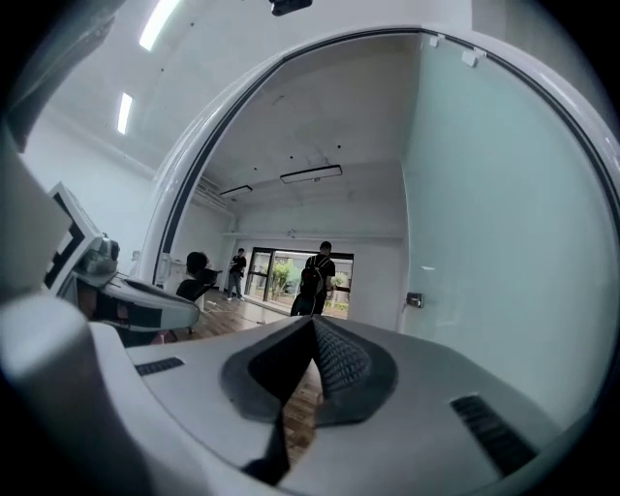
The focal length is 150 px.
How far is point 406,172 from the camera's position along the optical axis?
91.7cm

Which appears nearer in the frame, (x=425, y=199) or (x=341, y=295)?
(x=425, y=199)

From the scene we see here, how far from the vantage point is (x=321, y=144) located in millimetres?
2372

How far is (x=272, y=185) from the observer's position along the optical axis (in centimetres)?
382.5

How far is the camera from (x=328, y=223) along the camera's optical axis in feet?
11.963

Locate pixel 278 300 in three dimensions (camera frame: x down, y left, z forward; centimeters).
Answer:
(173.0, 98.6, 425.9)

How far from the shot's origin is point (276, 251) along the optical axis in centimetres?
466.0

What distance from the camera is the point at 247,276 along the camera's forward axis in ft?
15.840

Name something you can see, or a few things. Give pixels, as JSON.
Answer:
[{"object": "door", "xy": [503, 232]}]

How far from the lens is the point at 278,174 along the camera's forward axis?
3.370 meters

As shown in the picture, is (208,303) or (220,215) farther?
(220,215)

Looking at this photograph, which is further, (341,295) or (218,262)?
(218,262)

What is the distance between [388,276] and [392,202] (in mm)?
1655

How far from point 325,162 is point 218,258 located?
4.879m

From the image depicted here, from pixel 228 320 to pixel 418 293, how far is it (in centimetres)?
299.1

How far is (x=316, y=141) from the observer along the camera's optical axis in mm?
2321

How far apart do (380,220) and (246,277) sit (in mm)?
4503

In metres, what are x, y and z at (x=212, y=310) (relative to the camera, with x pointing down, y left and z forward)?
(1.420, 2.103, 2.638)
